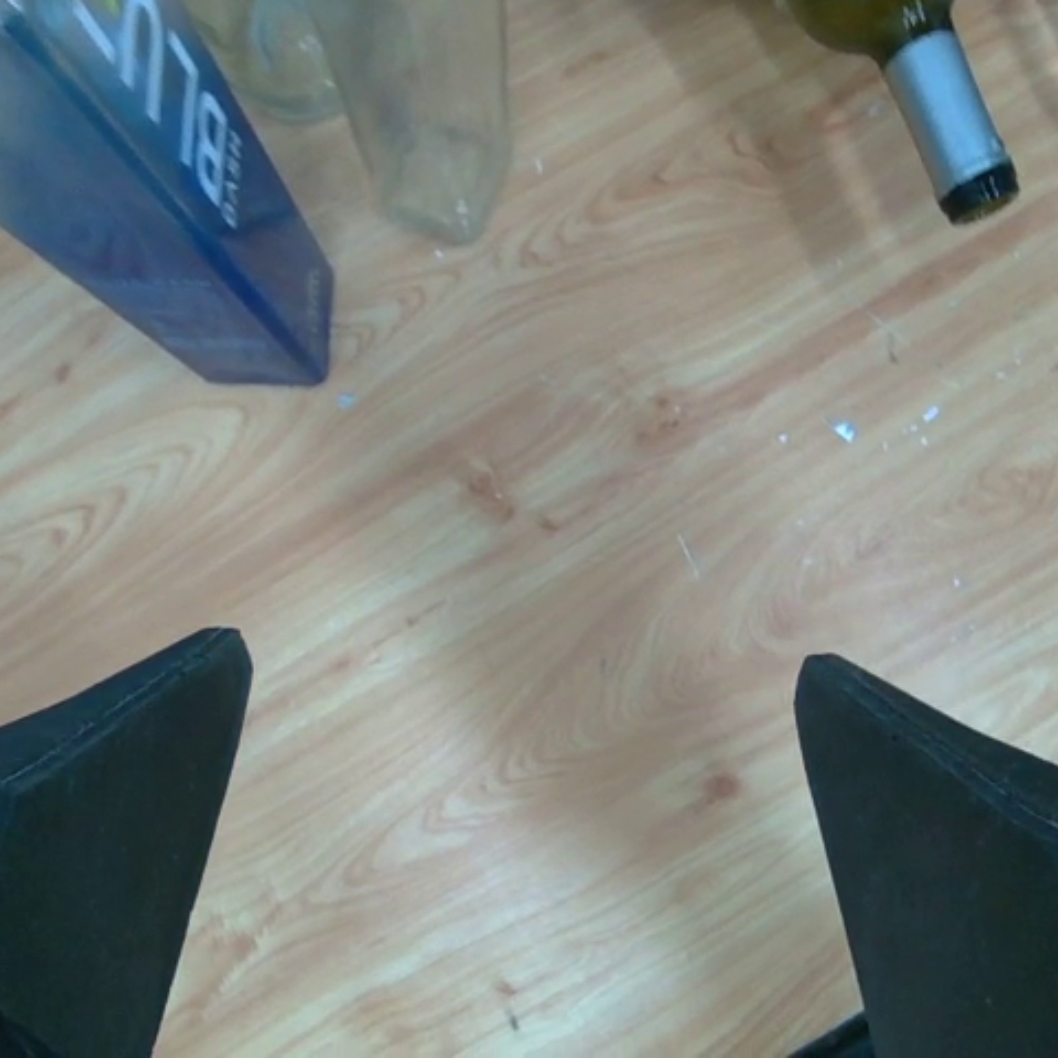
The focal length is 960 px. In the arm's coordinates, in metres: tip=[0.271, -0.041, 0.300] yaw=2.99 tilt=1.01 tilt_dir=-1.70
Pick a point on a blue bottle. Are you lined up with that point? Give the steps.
Blue bottle: at (60, 104)
Spot straight below the gripper: (545, 664)
Gap right in the picture ≈ -0.103 m
Gap up in the picture ≈ 0.117 m
Picture right, in the arm's axes = (cos(yaw), sin(yaw)) = (cos(2.99), sin(2.99)) = (-0.989, 0.151)
Picture up, in the arm's axes = (-sin(yaw), cos(yaw)) = (-0.151, -0.989)
Move = gap right × picture right + gap up × picture up = -0.103 × (-0.989, 0.151) + 0.117 × (-0.151, -0.989) = (0.084, -0.131) m
New position = tip + move = (0.271, -0.041) + (0.084, -0.131) = (0.355, -0.172) m
Length of the move = √(0.084² + (-0.131)²) = 0.156 m
Lined up (within 0.02 m)? 0.156 ≥ 0.02, so no
